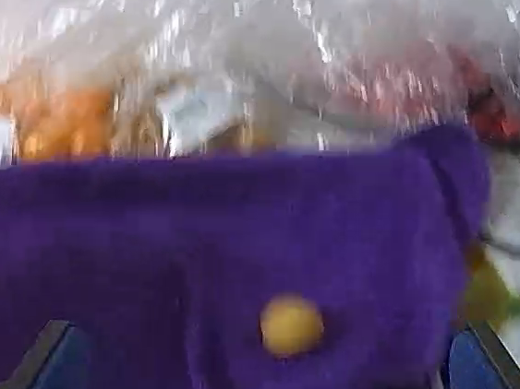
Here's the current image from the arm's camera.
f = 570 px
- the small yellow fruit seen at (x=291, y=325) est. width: 3 cm
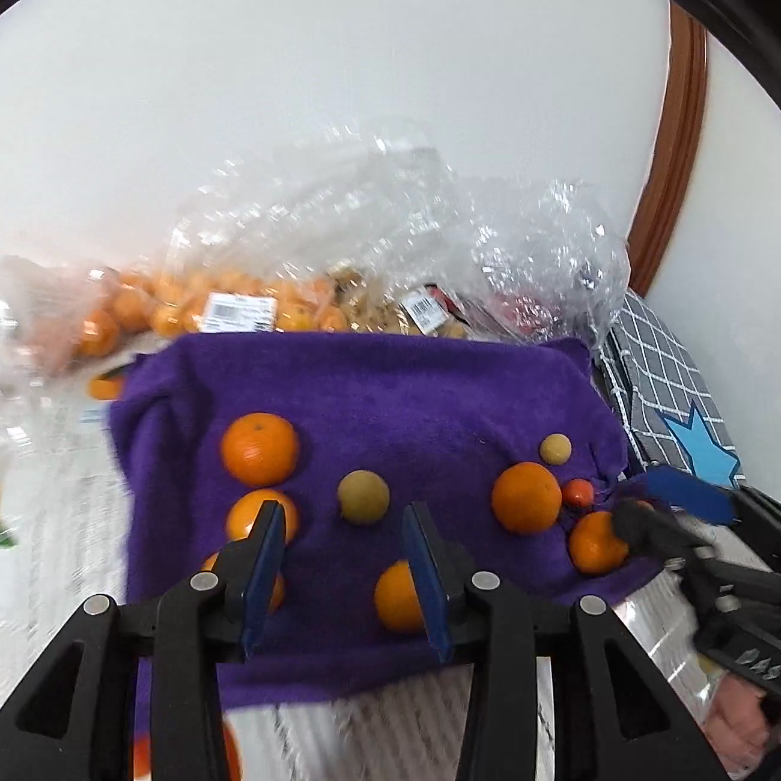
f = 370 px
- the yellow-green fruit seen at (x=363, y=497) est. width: 3 cm
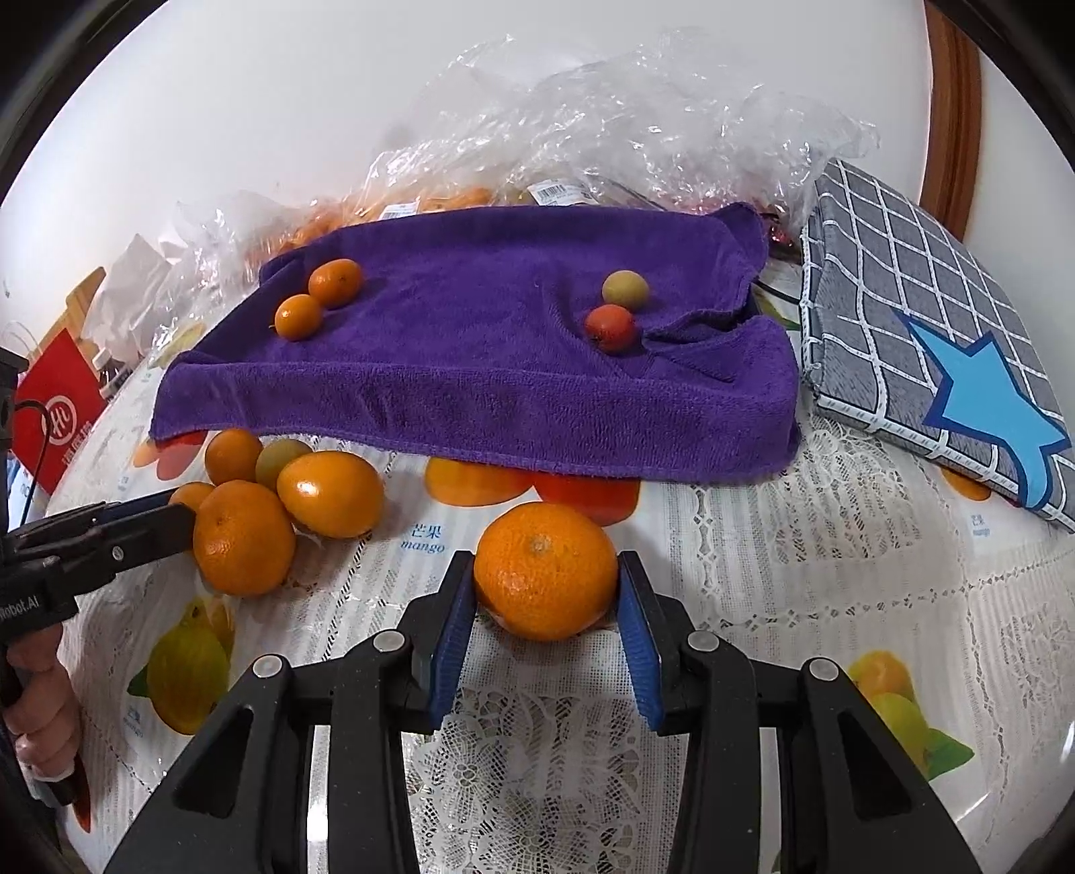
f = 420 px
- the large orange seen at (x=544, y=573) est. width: 4 cm
